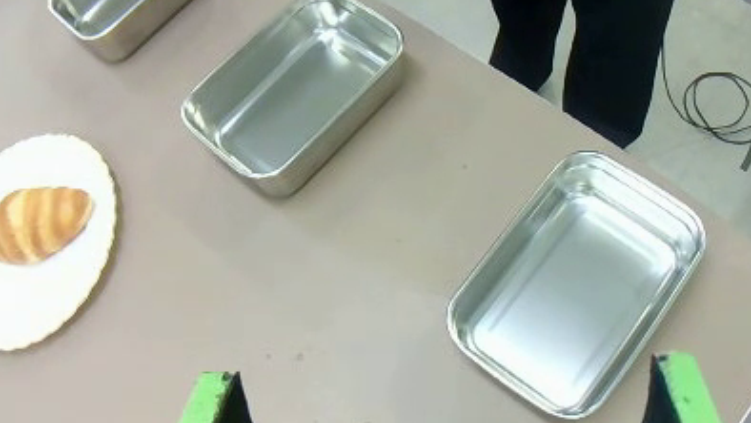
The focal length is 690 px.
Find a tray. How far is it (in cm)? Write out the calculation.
Pixel: (555, 313)
Edge pixels: (508, 230), (648, 335)
Apparent size = sqrt((648 - 508)^2 + (335 - 230)^2) = 175 px
Real size ≈ 13.6 cm
Distance = focal length * real size / apparent size = 690 * 13.6 / 175 = 53.6 cm
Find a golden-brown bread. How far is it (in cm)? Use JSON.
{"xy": [35, 223], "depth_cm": 56.4}
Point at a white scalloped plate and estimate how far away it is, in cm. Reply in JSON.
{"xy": [4, 305], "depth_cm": 56.1}
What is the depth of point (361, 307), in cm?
54.0
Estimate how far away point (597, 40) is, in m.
1.140
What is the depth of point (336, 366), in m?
0.522
